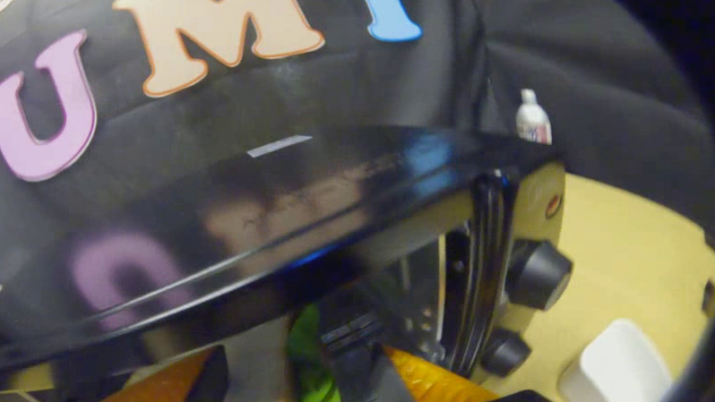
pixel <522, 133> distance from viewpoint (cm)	46.4
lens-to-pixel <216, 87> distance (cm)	43.5
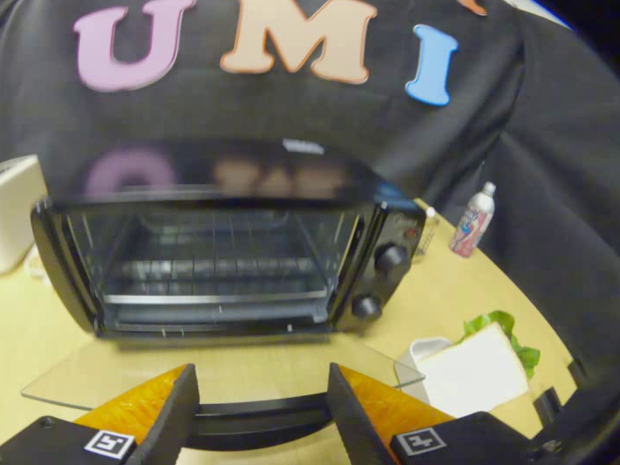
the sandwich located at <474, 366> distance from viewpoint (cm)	22.6
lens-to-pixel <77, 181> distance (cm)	18.3
